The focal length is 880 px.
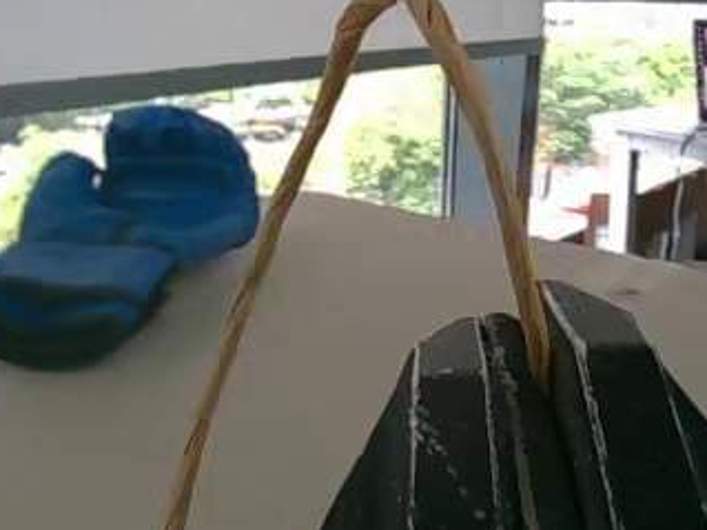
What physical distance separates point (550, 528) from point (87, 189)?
0.700m

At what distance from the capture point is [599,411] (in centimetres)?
6.7

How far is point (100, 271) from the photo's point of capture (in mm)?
558

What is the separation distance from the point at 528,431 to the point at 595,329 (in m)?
0.014

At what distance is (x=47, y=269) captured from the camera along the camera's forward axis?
56.6 centimetres

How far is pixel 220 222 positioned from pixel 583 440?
639mm

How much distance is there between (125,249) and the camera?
0.593 meters

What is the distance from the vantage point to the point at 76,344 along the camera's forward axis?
540mm

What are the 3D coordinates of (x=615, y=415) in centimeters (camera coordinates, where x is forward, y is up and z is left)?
(6.7, -1.2, -2.1)

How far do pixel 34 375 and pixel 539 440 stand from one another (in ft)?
1.626

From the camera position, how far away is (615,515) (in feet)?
0.195

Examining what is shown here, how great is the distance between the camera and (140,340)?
0.570m

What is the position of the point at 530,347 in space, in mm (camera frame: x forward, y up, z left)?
(81, -8, -17)

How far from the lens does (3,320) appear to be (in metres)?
0.554

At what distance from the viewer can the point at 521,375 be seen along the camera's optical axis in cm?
7.7

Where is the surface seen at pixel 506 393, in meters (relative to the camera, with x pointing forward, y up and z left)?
(0.074, -0.011, -0.013)
